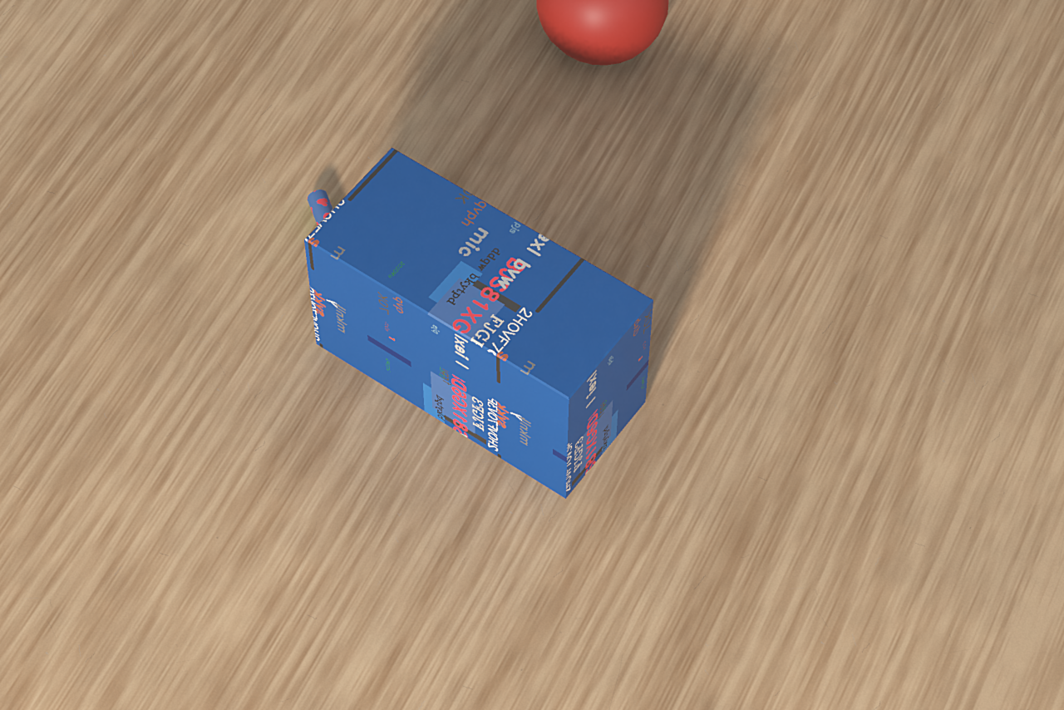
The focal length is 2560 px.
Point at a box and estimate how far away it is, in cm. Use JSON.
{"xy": [480, 320], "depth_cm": 116.0}
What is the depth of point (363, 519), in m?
1.204
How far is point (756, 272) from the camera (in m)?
1.284
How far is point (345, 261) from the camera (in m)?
1.177
